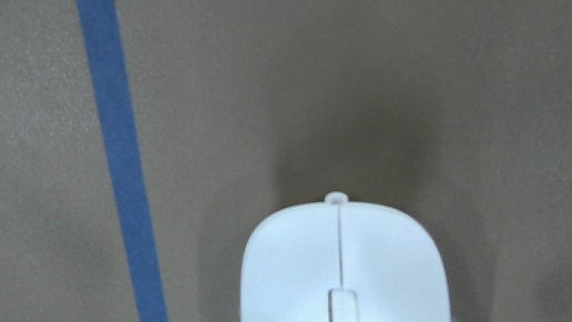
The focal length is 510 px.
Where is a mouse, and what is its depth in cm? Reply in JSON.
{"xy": [345, 283], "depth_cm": 13.6}
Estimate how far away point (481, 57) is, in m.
0.133
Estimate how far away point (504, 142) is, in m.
0.142
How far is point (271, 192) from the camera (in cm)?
15.5
